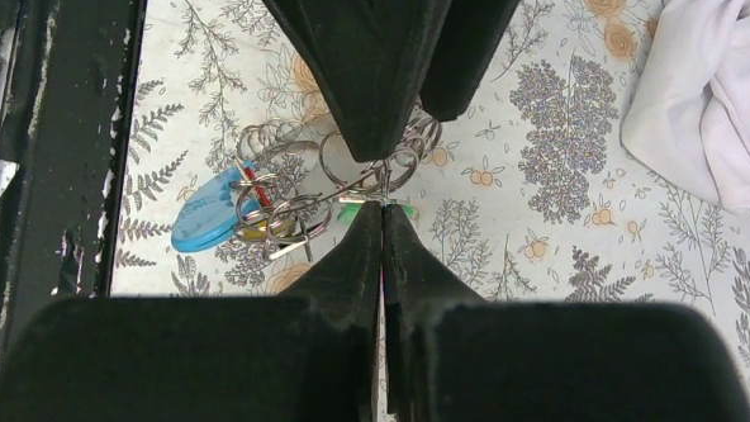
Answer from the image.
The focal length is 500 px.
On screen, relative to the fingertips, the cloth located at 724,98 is higher.
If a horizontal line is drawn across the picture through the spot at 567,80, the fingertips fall below it.
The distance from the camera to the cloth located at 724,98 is 37.5 cm.
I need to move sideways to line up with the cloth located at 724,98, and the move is 25.8 cm right.
